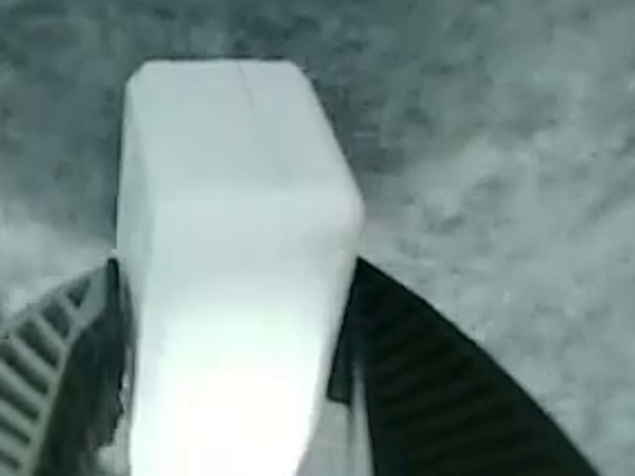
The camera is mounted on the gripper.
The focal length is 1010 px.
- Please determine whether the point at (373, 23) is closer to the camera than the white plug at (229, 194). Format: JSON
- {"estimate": false}
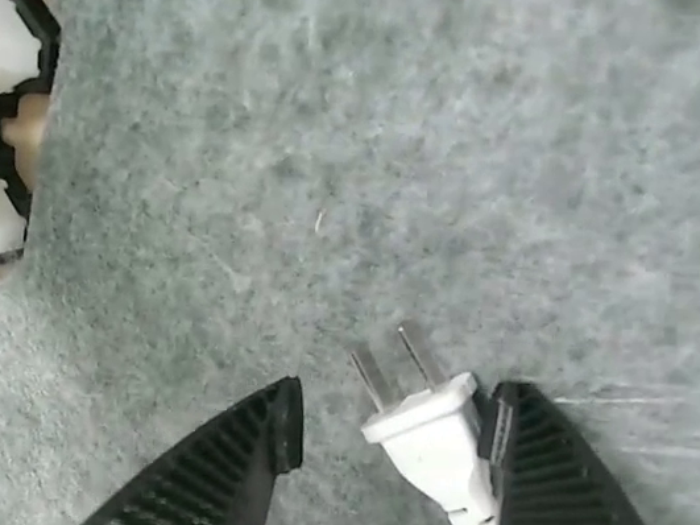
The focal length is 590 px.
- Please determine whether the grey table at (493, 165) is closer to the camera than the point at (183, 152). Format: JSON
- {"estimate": true}
